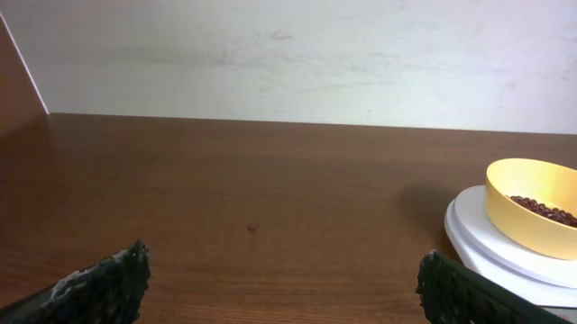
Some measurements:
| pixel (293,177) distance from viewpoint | 45 cm |
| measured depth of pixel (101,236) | 33 cm |
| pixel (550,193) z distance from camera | 32 cm |
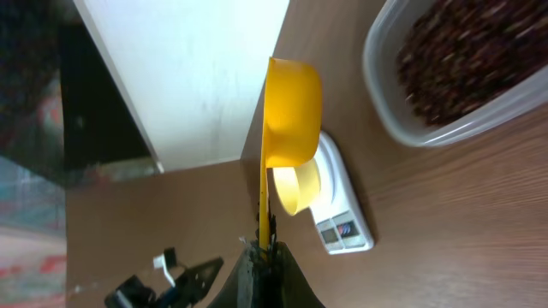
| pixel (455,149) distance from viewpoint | 26 cm |
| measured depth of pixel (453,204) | 28 cm |
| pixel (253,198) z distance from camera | 122 cm |
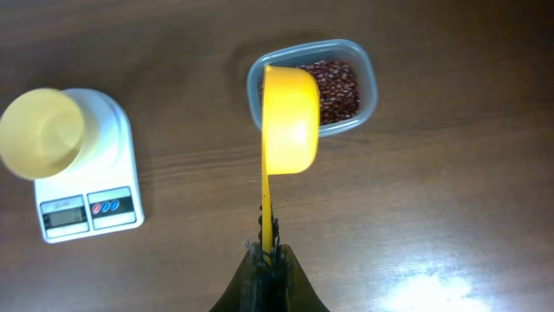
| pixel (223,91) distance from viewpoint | 44 cm |
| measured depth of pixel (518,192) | 40 cm |
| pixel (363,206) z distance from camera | 41 cm |
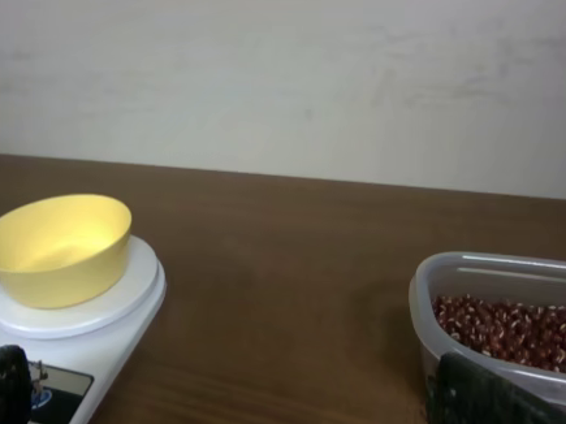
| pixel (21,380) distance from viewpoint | 8 cm |
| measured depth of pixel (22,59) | 62 cm |
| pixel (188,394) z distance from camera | 29 cm |
